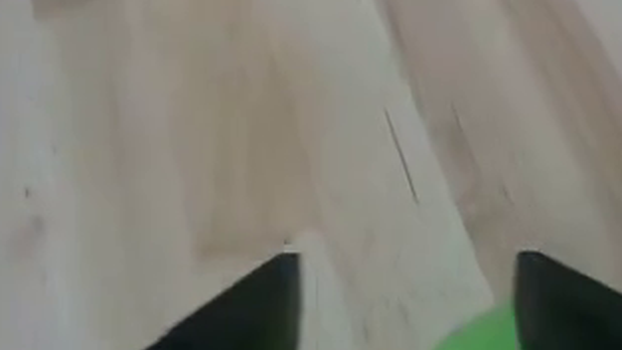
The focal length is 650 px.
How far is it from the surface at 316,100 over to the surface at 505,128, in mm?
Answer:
approx. 69 millimetres
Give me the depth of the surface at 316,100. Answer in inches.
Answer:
approx. 9.4 inches
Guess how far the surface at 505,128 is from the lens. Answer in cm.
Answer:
approx. 22.4 centimetres
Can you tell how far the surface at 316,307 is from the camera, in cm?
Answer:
approx. 21.1 centimetres
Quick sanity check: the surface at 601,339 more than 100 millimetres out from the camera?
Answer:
no
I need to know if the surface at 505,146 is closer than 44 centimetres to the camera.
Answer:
yes
